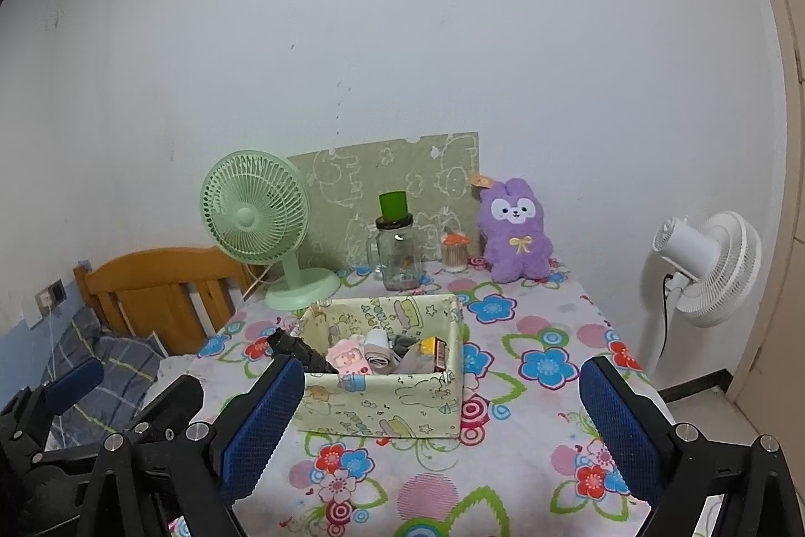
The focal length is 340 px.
### Is the yellow packet a place that the purple plush bunny reaches by moving closer to the camera or farther from the camera? Format: JSON
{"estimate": "closer"}

### If the robot picked up the purple plush bunny and set it down at the pink sock, would the object move farther from the camera or closer to the camera? Format: JSON
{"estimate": "closer"}

### left or right: which way does the green desk fan at (255, 214) go to reach the white floor fan at (704, 264)? Format: JSON
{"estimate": "right"}

### the move from the yellow packet at (433, 351) to the pale yellow cartoon-print fabric box at (383, 404) in camera left/right, up/down, forward/back? Use millimetres. Count right and up and forward as positive. Format: JSON
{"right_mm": -48, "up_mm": -44, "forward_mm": -46}

### To get the green desk fan at (255, 214) to the pale yellow cartoon-print fabric box at (383, 404), which way does it have to go in the frame: down or up? Format: JSON
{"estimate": "down"}

### If the robot picked up the purple plush bunny, would it need to carry it left or right to reach the white floor fan at (704, 264)? Format: JSON
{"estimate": "right"}

### Quick one: in the image, is the pink sock down or up from the purple plush bunny? Format: JSON
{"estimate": "down"}

### Is a finger opening of 300 millimeters wide enough for the purple plush bunny? Format: JSON
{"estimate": true}

